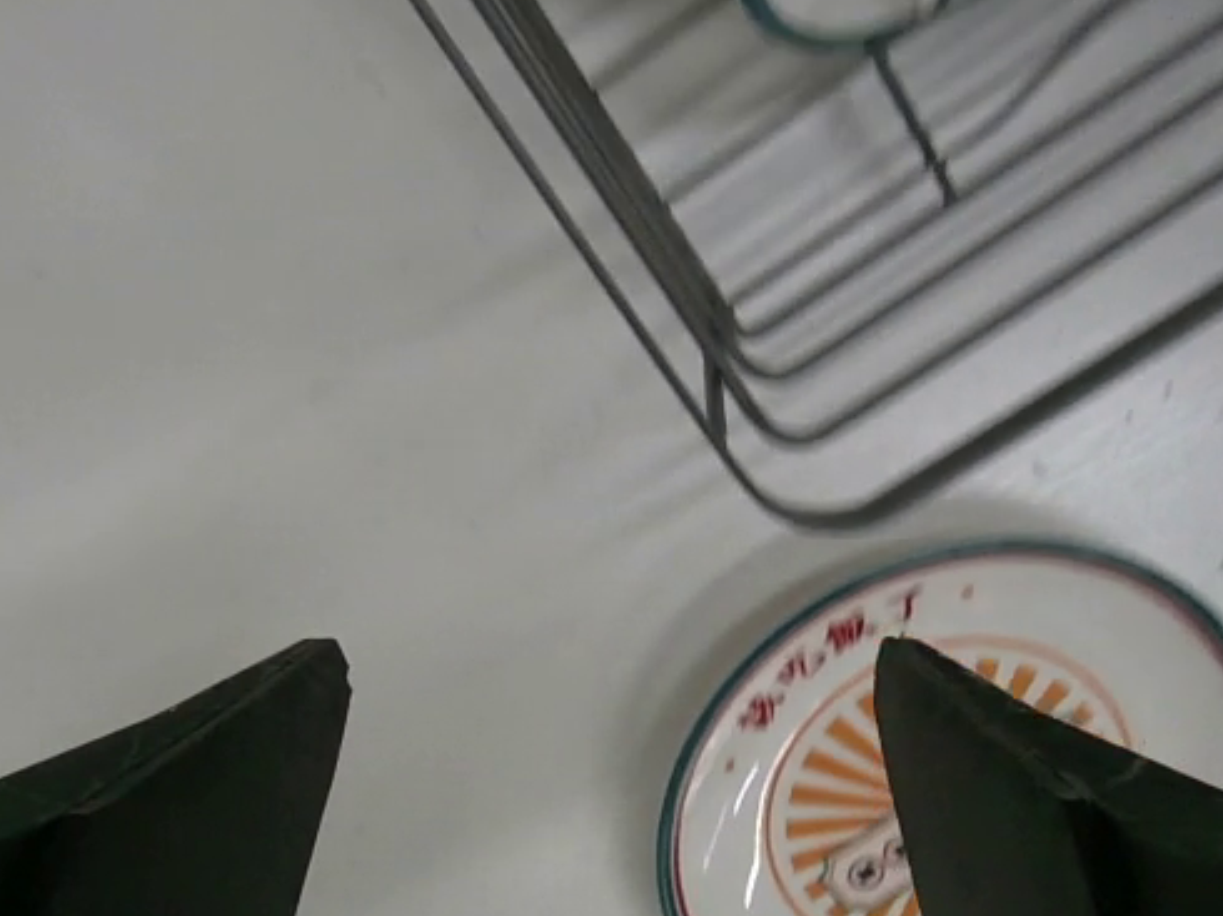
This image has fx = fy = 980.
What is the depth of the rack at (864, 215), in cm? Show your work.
Real size ≈ 12.7 cm
Edges: (902, 31), (902, 505)
Apparent size = 505 − 31 = 474 px
Distance from the camera = focal length × real size ÷ apparent size = 980 × 12.7 ÷ 474 = 26.3 cm
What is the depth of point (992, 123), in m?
0.26
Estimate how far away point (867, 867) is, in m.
0.33
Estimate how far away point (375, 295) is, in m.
0.26
